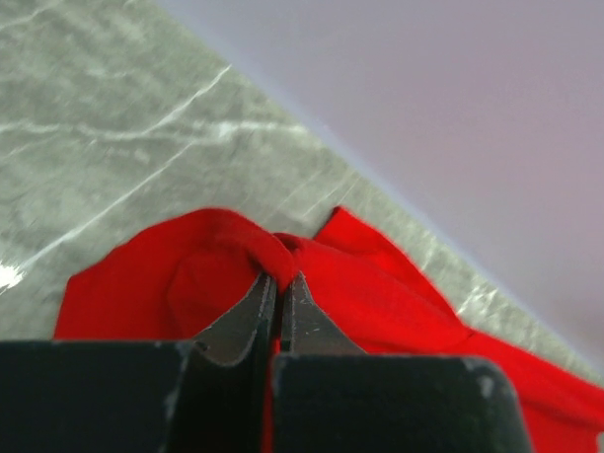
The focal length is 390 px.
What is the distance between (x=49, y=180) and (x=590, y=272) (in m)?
0.41

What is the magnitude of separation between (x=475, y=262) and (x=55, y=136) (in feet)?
1.17

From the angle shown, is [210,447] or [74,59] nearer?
[210,447]

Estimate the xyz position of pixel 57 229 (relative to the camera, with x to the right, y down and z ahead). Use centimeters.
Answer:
(-12.0, 0.1, 18.8)

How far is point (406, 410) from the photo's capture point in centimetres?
3.0

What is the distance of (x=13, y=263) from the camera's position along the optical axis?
0.18 metres

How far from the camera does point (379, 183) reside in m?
0.32

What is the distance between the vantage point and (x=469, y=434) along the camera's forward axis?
0.096 ft

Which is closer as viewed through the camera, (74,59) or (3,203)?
(3,203)

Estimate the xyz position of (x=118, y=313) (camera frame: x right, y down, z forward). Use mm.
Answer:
(-91, 43, 190)

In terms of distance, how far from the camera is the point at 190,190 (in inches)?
9.05

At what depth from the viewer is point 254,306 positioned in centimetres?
10.2

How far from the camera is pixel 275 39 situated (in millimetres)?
242

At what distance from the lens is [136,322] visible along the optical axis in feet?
0.62

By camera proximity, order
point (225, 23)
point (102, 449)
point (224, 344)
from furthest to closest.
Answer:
point (225, 23)
point (224, 344)
point (102, 449)

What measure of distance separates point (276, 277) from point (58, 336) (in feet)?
0.40

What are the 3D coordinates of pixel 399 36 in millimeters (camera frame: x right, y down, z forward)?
(53, -104, 210)

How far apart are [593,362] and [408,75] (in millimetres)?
481

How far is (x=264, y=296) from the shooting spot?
0.11 metres

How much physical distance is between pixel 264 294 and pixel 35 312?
0.13m

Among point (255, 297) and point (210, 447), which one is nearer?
point (210, 447)

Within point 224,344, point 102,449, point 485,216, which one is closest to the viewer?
point 102,449

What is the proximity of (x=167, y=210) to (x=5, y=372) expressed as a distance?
19.6 centimetres
